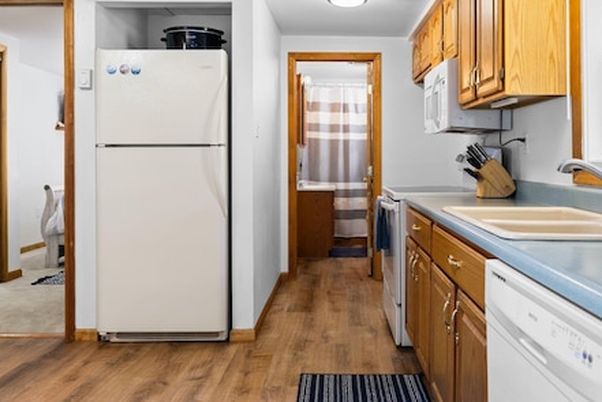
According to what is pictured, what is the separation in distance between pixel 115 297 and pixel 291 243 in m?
1.80

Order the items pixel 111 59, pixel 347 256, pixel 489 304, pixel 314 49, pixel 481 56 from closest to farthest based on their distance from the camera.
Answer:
pixel 489 304
pixel 481 56
pixel 111 59
pixel 314 49
pixel 347 256

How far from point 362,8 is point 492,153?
4.75ft

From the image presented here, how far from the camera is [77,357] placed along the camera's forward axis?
2926 mm

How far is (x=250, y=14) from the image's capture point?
9.78 feet

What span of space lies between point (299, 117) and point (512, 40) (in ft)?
11.1

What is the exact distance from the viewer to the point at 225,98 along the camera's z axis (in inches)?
117

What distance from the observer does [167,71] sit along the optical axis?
2.94 m

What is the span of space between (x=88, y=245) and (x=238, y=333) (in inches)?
40.1

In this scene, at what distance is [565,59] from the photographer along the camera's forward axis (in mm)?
2055

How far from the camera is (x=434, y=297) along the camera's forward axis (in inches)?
79.3

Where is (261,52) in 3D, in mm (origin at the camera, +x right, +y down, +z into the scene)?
(-254, -967, 3293)

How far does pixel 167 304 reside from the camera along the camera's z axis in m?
3.06

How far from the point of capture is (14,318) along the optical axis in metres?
3.68

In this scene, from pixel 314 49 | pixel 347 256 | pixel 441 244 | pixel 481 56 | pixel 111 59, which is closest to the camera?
pixel 441 244

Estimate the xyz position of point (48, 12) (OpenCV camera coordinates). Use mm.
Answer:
(-2036, -1533, 4251)

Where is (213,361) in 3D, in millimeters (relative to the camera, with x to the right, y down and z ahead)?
(-452, 843, 2807)

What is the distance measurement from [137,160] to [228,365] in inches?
49.5

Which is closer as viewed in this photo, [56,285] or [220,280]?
[220,280]

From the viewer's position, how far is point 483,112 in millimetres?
2866

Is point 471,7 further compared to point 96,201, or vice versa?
point 96,201

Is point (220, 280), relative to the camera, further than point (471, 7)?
Yes

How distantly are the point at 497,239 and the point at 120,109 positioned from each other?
2.37m
